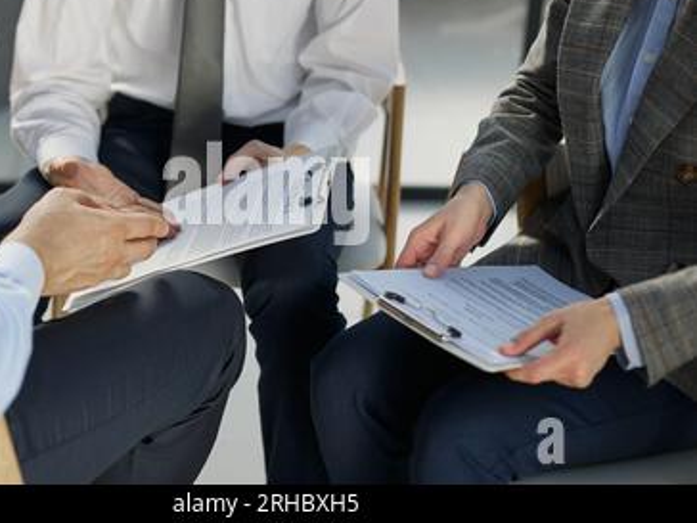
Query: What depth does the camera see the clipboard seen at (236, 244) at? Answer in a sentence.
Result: The clipboard seen at (236, 244) appears at a camera distance of 194.8 cm.
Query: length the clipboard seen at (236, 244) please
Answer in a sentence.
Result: In the real world, the longest dimension of the clipboard seen at (236, 244) is about 32.2 cm.
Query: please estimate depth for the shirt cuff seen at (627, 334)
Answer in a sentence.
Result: Along the camera's viewing axis, the shirt cuff seen at (627, 334) is 179.2 cm out.
